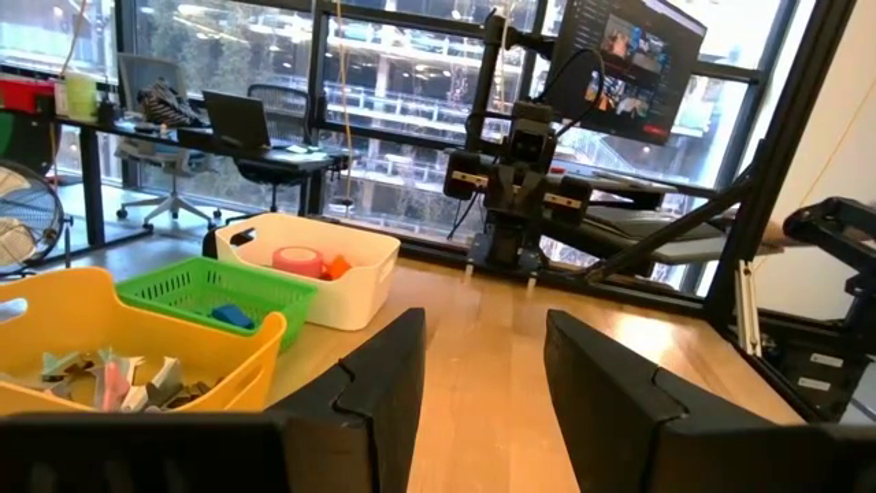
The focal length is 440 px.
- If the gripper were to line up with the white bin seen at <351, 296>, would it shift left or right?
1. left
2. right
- 1
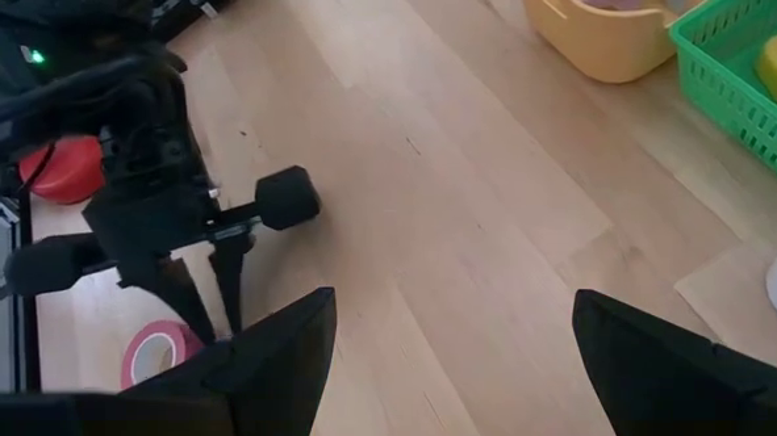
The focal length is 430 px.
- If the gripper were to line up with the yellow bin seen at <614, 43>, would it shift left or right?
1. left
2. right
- 2
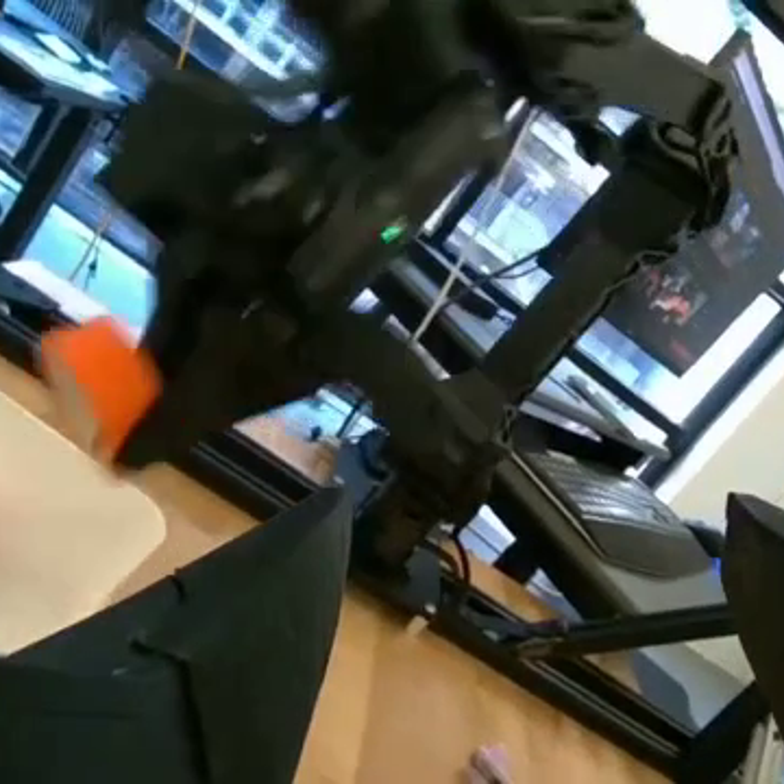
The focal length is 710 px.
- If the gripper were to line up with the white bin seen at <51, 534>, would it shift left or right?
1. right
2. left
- 2
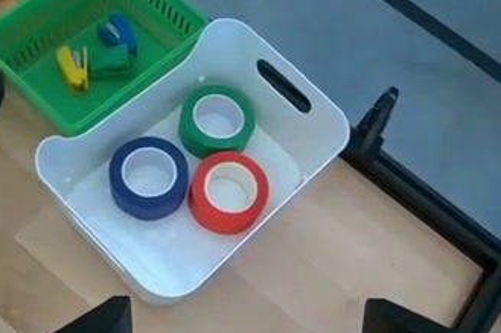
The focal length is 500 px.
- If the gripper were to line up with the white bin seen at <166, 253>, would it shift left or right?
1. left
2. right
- 1
